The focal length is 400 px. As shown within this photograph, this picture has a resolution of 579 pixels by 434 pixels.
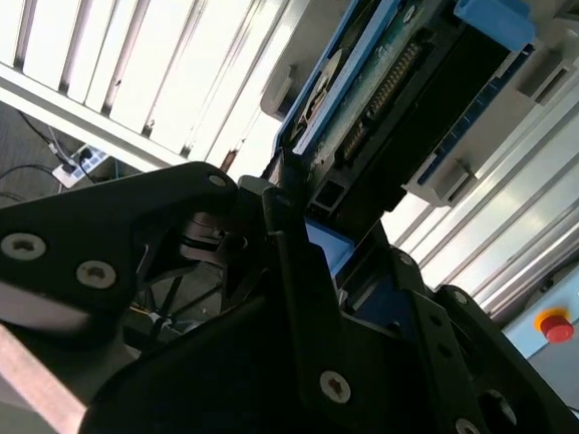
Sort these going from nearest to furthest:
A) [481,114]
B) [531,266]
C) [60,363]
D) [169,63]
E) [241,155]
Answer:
[60,363]
[481,114]
[169,63]
[241,155]
[531,266]

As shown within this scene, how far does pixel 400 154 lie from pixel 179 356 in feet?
0.26

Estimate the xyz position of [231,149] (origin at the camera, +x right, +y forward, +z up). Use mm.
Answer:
(-56, 387, 65)

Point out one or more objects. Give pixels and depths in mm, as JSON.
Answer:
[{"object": "disk", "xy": [398, 88], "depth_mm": 107}]

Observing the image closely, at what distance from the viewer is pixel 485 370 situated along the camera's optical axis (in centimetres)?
10.0

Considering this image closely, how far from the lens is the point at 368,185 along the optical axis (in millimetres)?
119

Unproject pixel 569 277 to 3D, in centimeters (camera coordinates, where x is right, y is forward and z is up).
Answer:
(28.8, 40.0, -6.2)

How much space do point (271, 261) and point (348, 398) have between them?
0.04 m

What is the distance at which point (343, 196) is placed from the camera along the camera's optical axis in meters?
0.12

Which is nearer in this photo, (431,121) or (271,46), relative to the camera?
(431,121)

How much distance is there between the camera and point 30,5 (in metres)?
0.33

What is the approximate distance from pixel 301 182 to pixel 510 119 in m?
0.29

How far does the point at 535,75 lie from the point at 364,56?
0.26 metres

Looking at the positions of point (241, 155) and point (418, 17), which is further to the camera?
point (241, 155)

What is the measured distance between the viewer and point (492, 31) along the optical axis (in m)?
0.09

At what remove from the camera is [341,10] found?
0.30 meters

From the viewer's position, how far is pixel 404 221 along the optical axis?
1.361 feet

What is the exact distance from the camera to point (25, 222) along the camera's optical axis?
0.233ft
